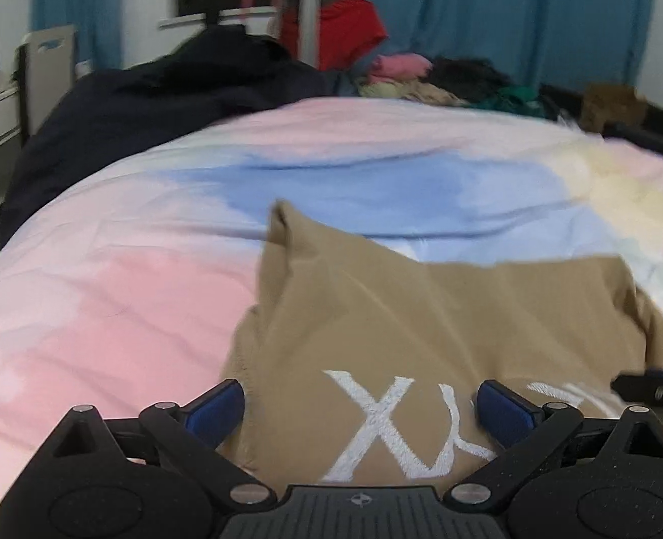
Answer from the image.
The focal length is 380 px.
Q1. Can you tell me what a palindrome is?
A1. A palindrome is a word or phrase that reads the same forwards and backwards, like 'level'.

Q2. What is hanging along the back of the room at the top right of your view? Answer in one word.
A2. Curtain

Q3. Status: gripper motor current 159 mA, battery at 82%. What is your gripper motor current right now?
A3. 159 mA

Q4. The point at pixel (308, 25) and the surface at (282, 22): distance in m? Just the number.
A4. 0.13

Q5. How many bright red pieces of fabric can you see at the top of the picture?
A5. Just one

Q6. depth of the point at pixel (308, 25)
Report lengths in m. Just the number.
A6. 0.92

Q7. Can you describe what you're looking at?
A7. I see a tan piece of fabric with white lettering between my dark gripper fingers, on a bed with pink, blue and yellow bedding, with more clothes piled behind it.

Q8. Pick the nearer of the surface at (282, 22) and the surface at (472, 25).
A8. surface at (282, 22)

